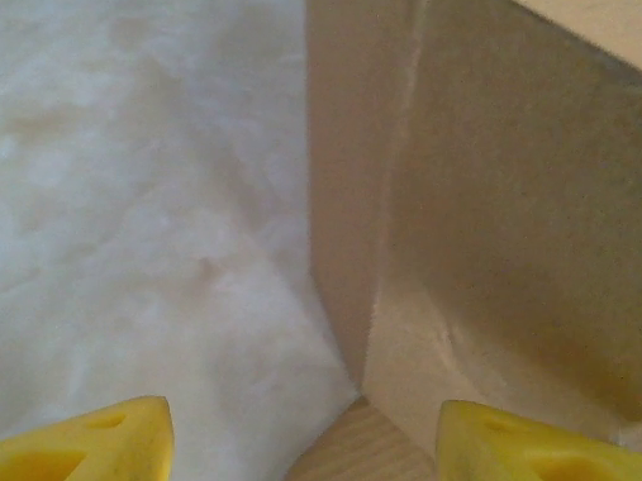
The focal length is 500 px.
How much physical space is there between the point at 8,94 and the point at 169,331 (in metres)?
0.18

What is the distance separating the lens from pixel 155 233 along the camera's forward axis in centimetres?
21.4

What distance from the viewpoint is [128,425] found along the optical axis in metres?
0.08

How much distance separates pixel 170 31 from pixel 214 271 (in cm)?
17.3

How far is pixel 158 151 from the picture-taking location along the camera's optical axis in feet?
0.79

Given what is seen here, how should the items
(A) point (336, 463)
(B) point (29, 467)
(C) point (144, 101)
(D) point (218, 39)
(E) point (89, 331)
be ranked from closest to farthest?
(B) point (29, 467) → (A) point (336, 463) → (E) point (89, 331) → (C) point (144, 101) → (D) point (218, 39)

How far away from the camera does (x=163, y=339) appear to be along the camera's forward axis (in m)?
0.19

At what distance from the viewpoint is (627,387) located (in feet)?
0.23

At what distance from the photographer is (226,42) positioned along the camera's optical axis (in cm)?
29.1

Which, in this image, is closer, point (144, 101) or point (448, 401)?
point (448, 401)

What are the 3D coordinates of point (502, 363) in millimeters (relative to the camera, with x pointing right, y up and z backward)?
(34, -23, -95)

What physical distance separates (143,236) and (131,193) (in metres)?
0.03

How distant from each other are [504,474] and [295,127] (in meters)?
0.21

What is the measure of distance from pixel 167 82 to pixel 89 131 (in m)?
0.05

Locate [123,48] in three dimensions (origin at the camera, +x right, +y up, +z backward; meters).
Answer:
(-0.116, 0.112, -0.286)

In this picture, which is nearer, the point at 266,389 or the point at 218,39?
the point at 266,389

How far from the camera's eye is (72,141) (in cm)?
24.3

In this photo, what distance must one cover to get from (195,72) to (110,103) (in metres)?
0.05

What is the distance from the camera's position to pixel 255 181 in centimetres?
23.1

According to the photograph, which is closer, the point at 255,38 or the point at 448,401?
the point at 448,401

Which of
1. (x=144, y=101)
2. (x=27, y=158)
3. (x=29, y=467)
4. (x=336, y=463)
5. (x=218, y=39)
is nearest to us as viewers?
(x=29, y=467)

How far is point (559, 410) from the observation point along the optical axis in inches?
3.42

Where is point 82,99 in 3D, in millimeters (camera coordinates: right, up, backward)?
(-128, 76, -261)
